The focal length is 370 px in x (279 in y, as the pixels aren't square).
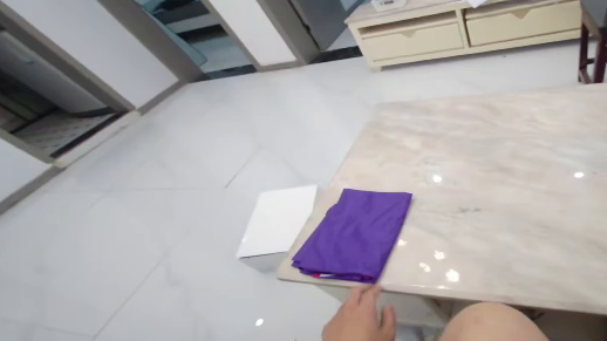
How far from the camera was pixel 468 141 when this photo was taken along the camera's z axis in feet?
2.524

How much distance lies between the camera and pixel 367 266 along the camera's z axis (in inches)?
23.89

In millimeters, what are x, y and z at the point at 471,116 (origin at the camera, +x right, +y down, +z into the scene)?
(420, -181, 844)

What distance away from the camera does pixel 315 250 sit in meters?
0.693

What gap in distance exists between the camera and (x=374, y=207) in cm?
71.6

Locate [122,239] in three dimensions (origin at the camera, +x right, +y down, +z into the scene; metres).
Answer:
(-0.772, 0.410, 1.931)

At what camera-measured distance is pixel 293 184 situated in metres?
1.716

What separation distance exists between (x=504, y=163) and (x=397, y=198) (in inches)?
9.34

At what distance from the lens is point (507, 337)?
0.285 metres

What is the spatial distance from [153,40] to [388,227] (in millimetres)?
3472

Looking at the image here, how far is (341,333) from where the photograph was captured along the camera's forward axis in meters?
0.471

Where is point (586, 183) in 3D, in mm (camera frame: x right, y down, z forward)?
(491, 33, 541)

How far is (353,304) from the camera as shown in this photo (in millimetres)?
523

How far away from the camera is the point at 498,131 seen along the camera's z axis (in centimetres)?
75.1
